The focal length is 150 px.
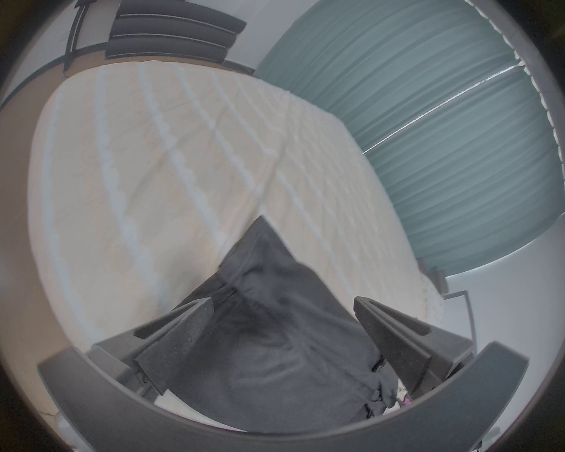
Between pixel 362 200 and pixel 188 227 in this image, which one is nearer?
pixel 188 227

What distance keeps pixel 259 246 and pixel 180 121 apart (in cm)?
20.7

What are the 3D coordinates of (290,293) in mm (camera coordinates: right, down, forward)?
(10, 78, 166)

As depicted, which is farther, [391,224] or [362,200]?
[391,224]

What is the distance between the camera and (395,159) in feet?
3.713

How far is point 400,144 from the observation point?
104.6 cm

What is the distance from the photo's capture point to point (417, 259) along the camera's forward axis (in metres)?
1.349

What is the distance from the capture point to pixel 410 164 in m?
1.065

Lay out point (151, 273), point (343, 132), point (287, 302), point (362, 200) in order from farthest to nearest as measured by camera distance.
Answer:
1. point (343, 132)
2. point (362, 200)
3. point (287, 302)
4. point (151, 273)

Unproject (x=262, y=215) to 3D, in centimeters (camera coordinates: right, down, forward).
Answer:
(-2.3, -1.2, 18.6)

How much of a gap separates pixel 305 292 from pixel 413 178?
158.6 centimetres

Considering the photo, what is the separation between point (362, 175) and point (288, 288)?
27.37 inches

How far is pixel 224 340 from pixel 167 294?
61mm

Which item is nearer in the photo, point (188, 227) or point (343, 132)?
point (188, 227)

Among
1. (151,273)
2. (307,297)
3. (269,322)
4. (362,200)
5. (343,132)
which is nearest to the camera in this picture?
(151,273)

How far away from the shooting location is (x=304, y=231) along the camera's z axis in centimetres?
24.2

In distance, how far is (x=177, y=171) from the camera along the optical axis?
5.69 inches

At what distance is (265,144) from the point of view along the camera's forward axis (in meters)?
0.264

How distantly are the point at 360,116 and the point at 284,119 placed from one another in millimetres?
1308

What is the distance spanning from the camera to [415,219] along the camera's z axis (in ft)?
4.026

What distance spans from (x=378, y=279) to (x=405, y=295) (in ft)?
1.227

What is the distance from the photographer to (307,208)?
0.269 m

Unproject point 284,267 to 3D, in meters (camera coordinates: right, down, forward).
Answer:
(0.003, 0.049, 0.177)
